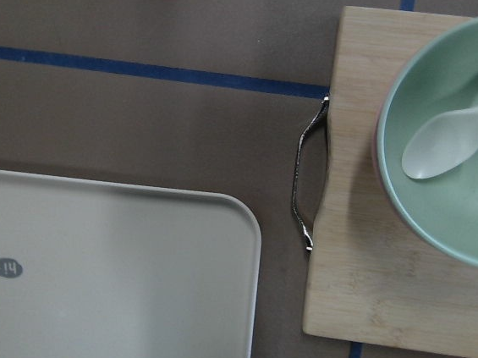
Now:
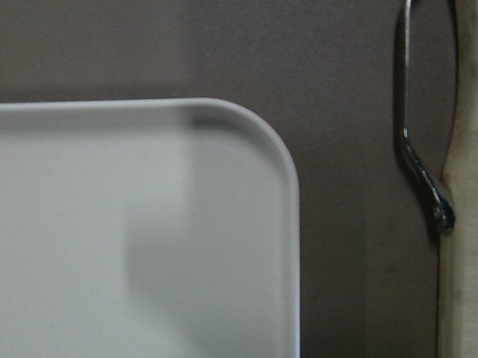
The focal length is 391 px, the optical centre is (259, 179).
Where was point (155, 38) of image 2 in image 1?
[177, 138]
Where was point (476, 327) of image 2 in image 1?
[316, 301]
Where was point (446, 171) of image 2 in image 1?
[313, 223]
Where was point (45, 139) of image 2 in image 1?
[115, 182]
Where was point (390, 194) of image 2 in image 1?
[286, 231]
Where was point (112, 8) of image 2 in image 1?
[158, 121]
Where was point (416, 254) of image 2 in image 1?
[296, 263]
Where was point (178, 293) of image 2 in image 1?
[173, 269]
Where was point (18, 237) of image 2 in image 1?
[94, 230]
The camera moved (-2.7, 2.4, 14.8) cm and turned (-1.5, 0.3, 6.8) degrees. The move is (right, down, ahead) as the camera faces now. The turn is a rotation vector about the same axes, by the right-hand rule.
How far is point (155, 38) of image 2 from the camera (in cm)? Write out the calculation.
In image 1: (177, 138)
Lens distortion: small
Without the rotation = (177, 138) rotated by (1.5, -0.3, -6.8) degrees = (170, 138)
Disparity in y = 138 - 38 = 100 px
Pixels from centre = 138 - 179 = -41 px
Depth = (focal length * move down - pixels from centre * move ahead) / disparity = (391 * 2.4 - (-41) * 14.8) / 100 = (938.4 - (-606.8)) / 100 = 1545.2 / 100 = 15.5 cm
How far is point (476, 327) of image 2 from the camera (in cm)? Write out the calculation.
In image 1: (316, 301)
Lens distortion: small
Without the rotation = (316, 301) rotated by (1.5, -0.3, -6.8) degrees = (327, 282)
Disparity in x = 327 - 476 = -149 px
Pixels from centre = 327 - 259 = 68 px
Depth = (focal length * move right - pixels from centre * move ahead) / disparity = (391 * (-2.7) - 68 * 14.8) / (-149) = (-1055.7 - 1006.4) / (-149) = -2062.1 / (-149) = 13.8 cm
